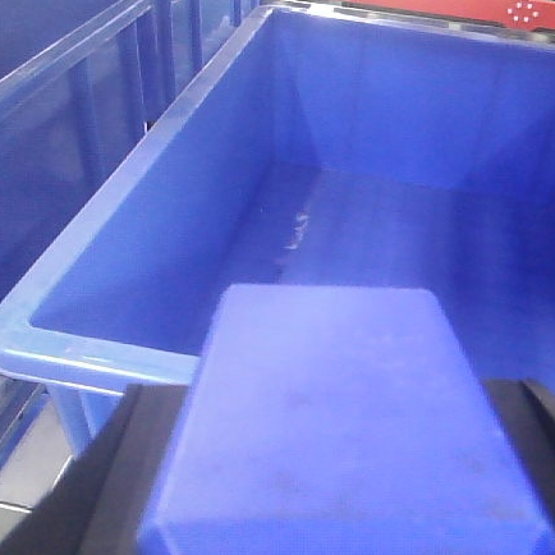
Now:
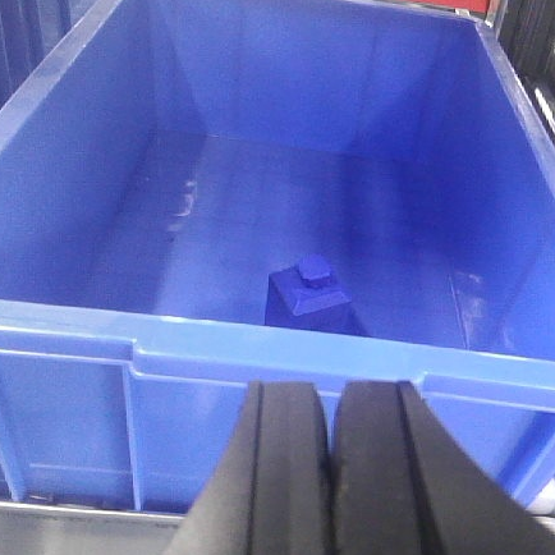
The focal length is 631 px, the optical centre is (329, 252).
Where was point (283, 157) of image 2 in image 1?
[394, 193]
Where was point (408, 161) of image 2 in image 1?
[526, 201]
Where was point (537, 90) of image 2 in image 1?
out of view
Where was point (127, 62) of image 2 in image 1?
[249, 99]
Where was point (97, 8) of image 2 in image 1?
[226, 49]
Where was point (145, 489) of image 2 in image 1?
hidden
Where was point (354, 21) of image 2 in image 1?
[476, 58]
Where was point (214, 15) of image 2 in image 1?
[334, 53]
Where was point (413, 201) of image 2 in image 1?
[529, 244]
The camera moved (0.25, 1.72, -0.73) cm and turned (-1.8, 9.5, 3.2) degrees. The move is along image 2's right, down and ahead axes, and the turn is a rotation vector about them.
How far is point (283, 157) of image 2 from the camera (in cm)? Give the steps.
Match in image 1: (394, 193)
Lens distortion: small
With the camera's turn undone = (394, 193) rotated by (1.8, -9.5, -3.2) degrees = (285, 172)
Disparity in y = 172 − 157 = 15 px
Pixels from centre = 172 − 252 = -80 px
Depth = (focal length × move down − pixels from centre × move ahead) / disparity = (631 × 1.72 − (-80) × (-0.73)) / 15 = (1085.32 − 58.4) / 15 = 1026.92 / 15 = 68.5 cm
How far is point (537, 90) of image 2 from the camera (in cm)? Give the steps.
Match in image 1: out of view, so can't triangulate
Depth by eye ≈ 93.5 cm
